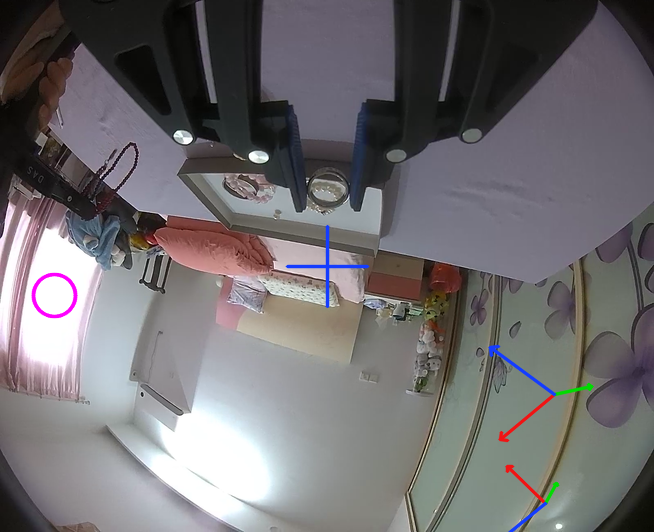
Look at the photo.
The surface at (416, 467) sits 1.65m from the camera.
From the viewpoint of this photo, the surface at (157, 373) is 2.43m away.
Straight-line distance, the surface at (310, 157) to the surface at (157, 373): 3.38m.
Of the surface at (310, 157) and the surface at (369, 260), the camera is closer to the surface at (310, 157).
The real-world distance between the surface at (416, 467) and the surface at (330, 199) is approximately 2.58m.
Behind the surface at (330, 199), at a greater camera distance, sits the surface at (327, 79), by 0.05m.
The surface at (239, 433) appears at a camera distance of 2.05m.
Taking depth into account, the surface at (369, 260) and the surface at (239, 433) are 2.17m apart.
